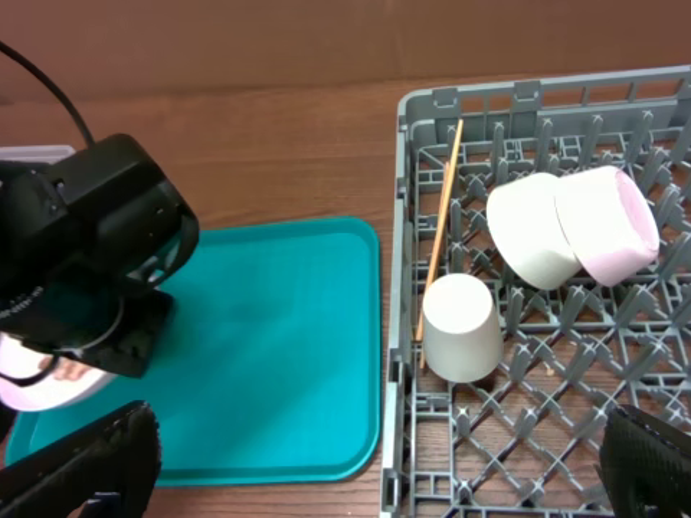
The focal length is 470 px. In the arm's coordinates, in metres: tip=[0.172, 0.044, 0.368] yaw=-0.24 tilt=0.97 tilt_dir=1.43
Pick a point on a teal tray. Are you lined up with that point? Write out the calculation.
Teal tray: pixel (259, 383)
Where the gripper would land if lowered straight down: (442, 506)
Gap right in the image ≈ -0.190 m
Gap up in the image ≈ 0.120 m
Image right, in the arm's axes = (cos(yaw), sin(yaw)) = (cos(-0.24), sin(-0.24)) = (0.971, -0.238)
Image up, in the arm's axes = (-sin(yaw), cos(yaw)) = (0.238, 0.971)
Move = gap right · image right + gap up · image up = -0.190 · (0.971, -0.238) + 0.120 · (0.238, 0.971) = (-0.156, 0.162) m
New position = tip + move = (0.172, 0.044) + (-0.156, 0.162) = (0.016, 0.206) m
Length of the move = √((-0.156)² + 0.162²) = 0.225 m
Lined up (within 0.02 m)? 0.225 ≥ 0.02, so no
